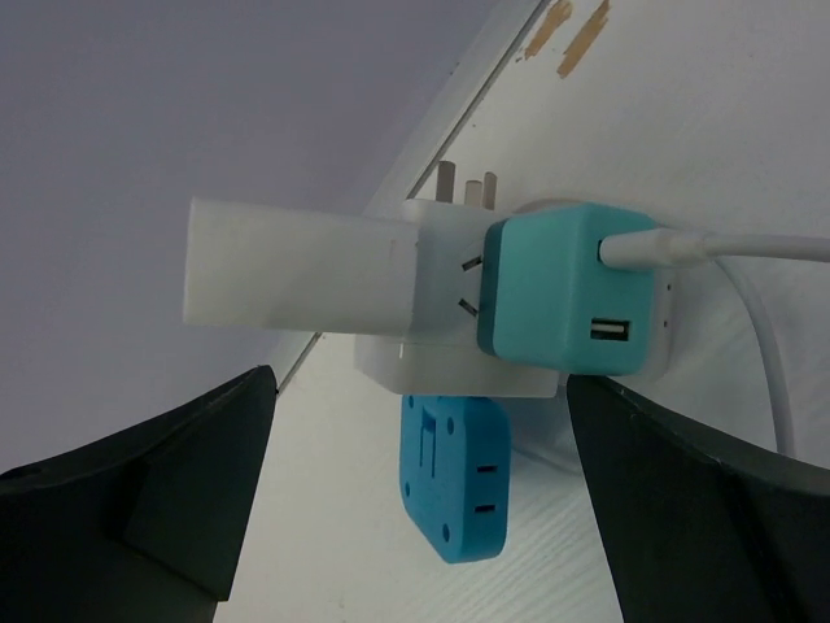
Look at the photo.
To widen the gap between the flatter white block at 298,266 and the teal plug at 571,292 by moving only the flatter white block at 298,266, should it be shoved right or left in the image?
left
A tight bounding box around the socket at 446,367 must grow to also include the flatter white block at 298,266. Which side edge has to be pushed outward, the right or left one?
left
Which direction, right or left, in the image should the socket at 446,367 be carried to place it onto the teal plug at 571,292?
right
